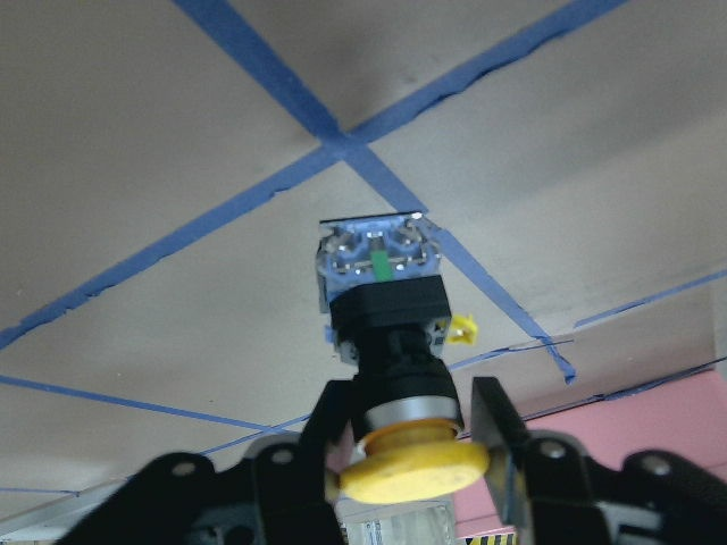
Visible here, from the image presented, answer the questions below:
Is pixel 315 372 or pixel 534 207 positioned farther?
pixel 315 372

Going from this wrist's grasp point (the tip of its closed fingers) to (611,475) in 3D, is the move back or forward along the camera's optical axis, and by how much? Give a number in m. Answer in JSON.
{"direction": "back", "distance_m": 0.052}

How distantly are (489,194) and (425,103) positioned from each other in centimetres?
5.9

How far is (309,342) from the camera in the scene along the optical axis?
1.004ft

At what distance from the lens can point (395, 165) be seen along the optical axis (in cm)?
18.6

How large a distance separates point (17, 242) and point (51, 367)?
11.7 cm

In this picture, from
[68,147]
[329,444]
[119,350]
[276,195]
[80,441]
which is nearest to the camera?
[329,444]

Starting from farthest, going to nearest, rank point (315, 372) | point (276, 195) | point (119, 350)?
point (315, 372) → point (119, 350) → point (276, 195)

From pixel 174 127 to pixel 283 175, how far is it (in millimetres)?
39

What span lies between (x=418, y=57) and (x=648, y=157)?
11.2cm

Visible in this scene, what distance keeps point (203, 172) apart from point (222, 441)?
0.34m

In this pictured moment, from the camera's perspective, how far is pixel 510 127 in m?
0.18

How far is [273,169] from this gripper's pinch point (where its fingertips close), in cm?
8.8

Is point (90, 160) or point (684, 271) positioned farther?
point (684, 271)

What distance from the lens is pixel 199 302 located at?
246 millimetres

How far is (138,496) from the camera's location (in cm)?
9.5

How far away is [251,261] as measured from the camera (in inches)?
8.83

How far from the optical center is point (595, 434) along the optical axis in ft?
1.81

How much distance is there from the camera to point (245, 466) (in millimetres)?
112

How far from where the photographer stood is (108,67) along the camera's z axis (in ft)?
0.45

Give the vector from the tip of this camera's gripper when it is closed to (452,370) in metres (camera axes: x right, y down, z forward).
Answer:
(0.048, 0.035, 0.235)

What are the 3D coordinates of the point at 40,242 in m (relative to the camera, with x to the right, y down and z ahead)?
(-0.120, -0.010, 0.190)

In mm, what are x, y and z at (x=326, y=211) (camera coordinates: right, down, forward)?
(-18, -23, 203)

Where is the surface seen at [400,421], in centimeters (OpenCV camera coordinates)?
(0.7, 3.7, 13.0)

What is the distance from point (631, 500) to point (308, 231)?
147 mm

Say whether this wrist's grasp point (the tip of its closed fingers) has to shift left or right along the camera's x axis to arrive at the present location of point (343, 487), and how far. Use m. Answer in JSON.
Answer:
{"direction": "left", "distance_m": 0.019}

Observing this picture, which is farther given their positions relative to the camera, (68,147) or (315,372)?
(315,372)
